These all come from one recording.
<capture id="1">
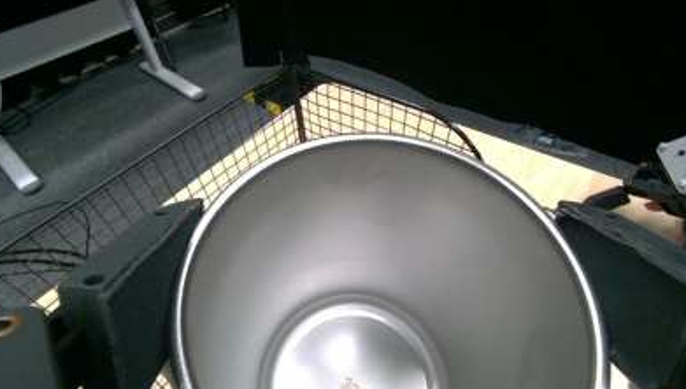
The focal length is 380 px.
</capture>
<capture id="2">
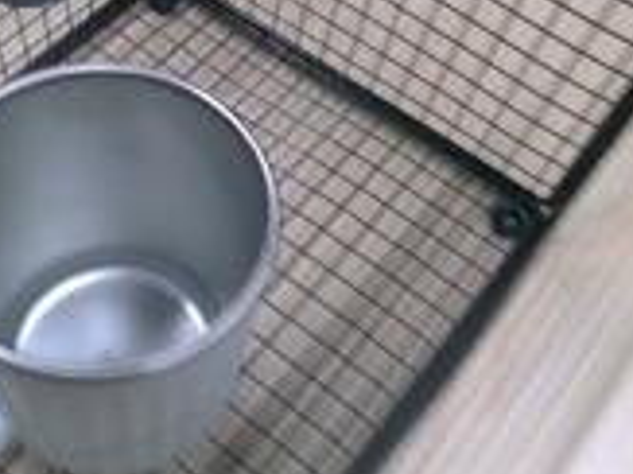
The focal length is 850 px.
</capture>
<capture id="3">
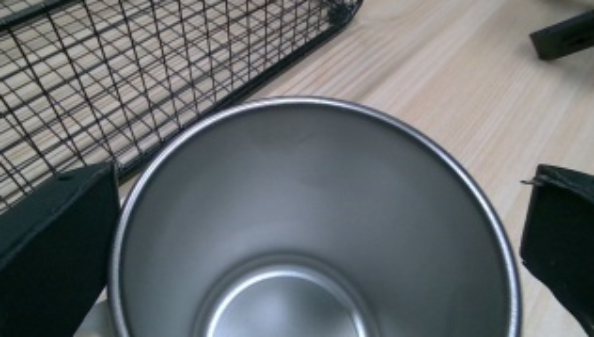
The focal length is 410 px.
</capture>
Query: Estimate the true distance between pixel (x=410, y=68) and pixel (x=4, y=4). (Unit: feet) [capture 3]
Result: ~1.0 feet
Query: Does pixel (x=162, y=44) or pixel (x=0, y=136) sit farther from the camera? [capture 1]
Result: pixel (x=162, y=44)
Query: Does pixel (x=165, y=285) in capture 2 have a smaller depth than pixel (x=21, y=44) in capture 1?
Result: yes
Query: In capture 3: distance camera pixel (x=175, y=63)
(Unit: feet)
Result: ~0.9 feet
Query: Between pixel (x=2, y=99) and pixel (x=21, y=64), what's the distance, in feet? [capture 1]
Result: ~1.1 feet
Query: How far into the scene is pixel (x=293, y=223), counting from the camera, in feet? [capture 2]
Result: ~1.1 feet
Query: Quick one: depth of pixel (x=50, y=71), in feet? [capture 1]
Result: ~6.2 feet
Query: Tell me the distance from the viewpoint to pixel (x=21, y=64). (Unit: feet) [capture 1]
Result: ~5.2 feet
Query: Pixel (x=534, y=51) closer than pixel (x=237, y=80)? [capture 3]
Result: no
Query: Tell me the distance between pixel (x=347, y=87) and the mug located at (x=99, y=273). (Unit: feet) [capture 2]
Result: ~0.4 feet
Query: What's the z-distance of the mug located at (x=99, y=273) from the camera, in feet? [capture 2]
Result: ~1.0 feet
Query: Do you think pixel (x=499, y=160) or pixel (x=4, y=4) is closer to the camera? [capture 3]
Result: pixel (x=499, y=160)
